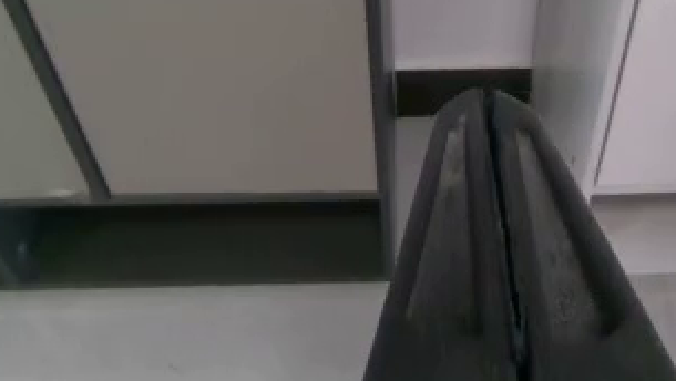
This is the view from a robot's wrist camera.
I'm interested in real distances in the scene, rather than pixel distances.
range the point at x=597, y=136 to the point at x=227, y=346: 39 cm
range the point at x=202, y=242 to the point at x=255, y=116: 22 cm
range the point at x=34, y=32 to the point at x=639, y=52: 44 cm
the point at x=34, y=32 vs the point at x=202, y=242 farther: the point at x=202, y=242
